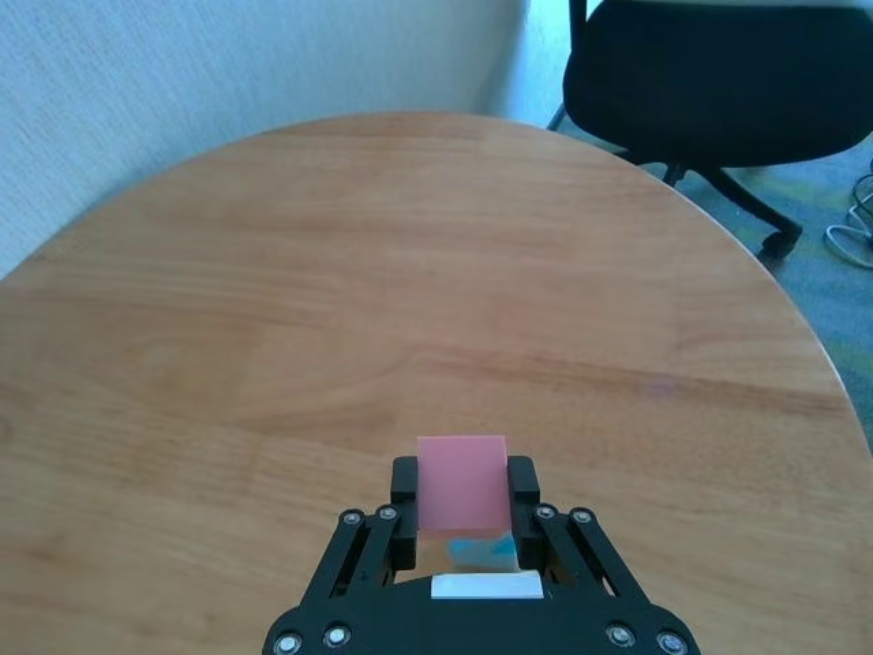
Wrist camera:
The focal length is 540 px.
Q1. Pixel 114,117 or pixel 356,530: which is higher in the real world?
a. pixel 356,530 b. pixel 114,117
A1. a

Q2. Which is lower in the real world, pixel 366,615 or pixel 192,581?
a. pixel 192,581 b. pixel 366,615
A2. a

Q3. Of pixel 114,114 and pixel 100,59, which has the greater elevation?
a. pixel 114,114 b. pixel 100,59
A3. b

